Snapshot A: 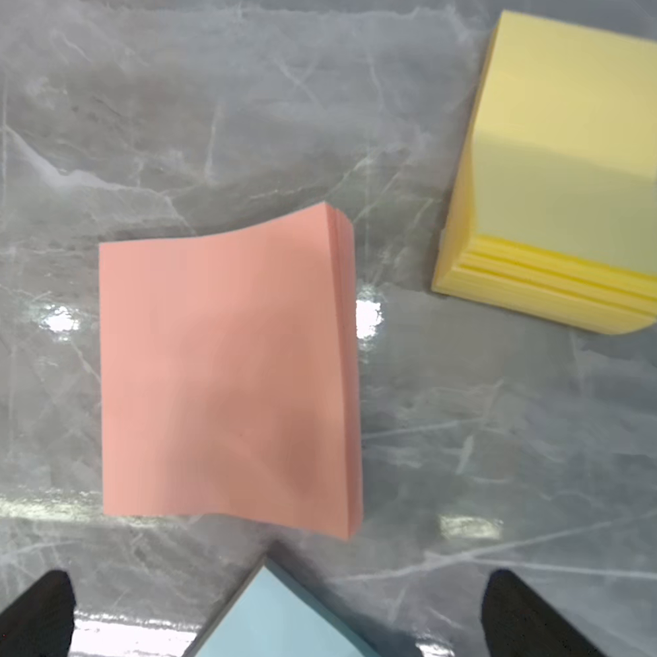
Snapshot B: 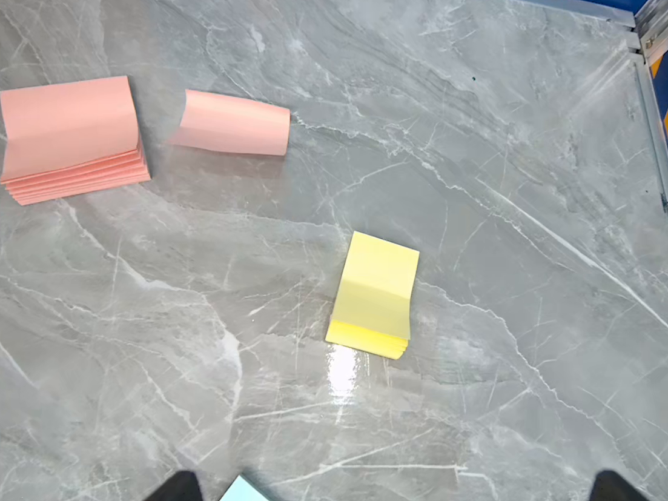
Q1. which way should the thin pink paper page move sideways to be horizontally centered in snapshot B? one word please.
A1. right

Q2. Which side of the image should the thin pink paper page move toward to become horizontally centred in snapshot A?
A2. right

